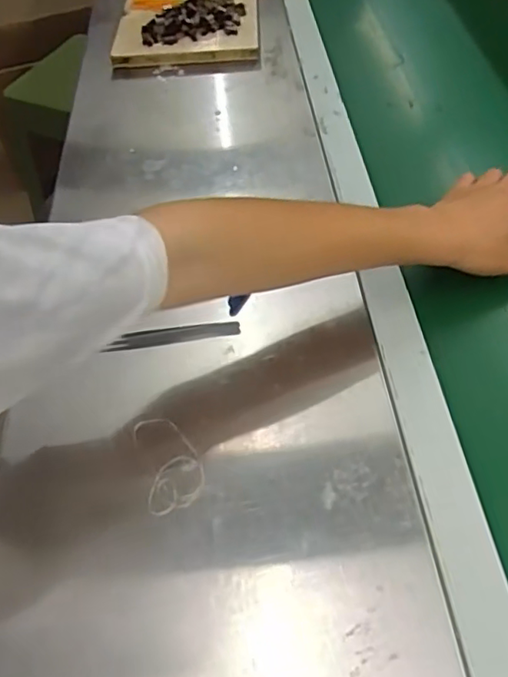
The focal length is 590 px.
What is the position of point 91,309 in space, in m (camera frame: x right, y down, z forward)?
(-0.088, -0.018, 0.320)

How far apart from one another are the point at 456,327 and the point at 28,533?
16.90 inches

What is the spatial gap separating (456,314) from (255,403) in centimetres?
21.3

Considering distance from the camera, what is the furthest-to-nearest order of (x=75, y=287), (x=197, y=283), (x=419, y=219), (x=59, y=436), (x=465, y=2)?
1. (x=465, y=2)
2. (x=59, y=436)
3. (x=419, y=219)
4. (x=197, y=283)
5. (x=75, y=287)

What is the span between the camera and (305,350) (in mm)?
585

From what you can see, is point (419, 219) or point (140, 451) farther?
point (140, 451)

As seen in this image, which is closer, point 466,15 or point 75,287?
point 75,287

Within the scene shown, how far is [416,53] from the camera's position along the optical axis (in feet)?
3.150

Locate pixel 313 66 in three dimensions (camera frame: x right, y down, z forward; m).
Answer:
(0.077, -0.351, 0.709)

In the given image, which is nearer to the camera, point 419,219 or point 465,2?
point 419,219

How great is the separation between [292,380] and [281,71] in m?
0.402

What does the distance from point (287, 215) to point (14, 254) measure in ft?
0.624

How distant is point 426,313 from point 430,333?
0.034 m

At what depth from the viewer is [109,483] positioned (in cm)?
55.0

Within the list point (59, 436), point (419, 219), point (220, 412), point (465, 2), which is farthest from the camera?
point (465, 2)

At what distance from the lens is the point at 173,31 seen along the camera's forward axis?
29.25 inches

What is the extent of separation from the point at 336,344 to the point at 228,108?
12.98 inches

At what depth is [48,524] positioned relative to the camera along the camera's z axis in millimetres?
533

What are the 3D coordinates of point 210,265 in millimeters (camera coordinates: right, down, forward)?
(-29, -51, 392)

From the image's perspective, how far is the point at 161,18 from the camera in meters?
0.746

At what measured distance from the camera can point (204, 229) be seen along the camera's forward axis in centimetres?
38.1

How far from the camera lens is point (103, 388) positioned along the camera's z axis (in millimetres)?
530

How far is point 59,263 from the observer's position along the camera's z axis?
30.5 centimetres
